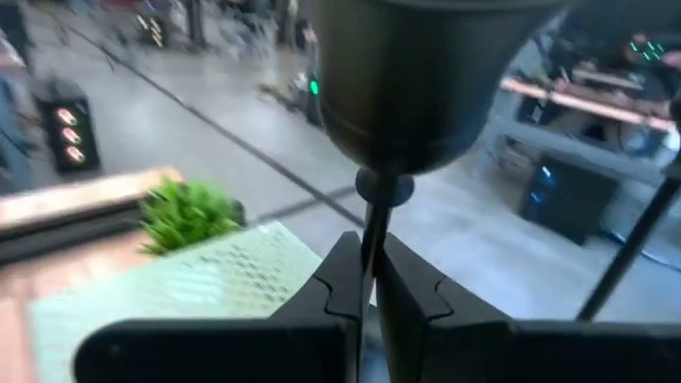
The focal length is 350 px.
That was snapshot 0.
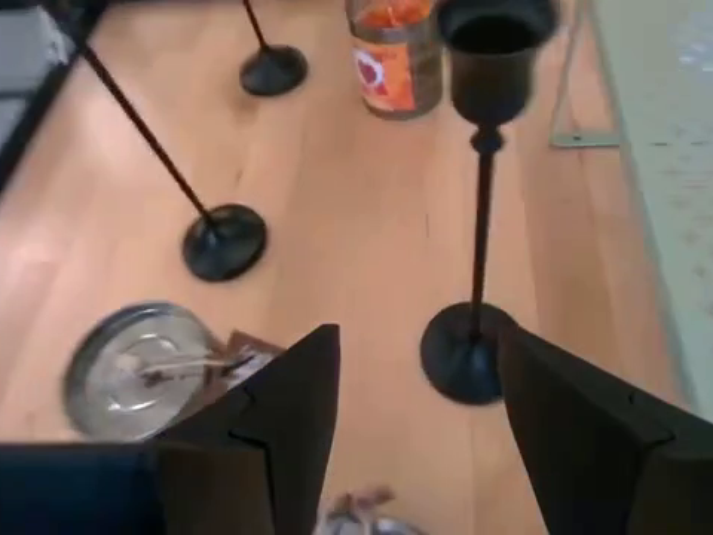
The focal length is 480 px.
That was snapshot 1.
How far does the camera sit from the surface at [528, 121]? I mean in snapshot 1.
Depth: 0.406 m.
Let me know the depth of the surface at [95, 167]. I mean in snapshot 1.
About 0.462 m.
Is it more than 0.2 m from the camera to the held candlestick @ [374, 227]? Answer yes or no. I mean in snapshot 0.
No.
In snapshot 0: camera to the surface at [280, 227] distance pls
Maybe 0.381 m.
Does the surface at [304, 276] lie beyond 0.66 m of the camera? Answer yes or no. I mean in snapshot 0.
No.
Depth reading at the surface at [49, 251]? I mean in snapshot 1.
The surface at [49, 251] sits about 0.418 m away.
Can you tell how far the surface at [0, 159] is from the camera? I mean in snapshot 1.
I'd say 0.482 m.
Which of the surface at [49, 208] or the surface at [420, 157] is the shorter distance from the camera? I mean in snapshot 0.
The surface at [420, 157] is closest.
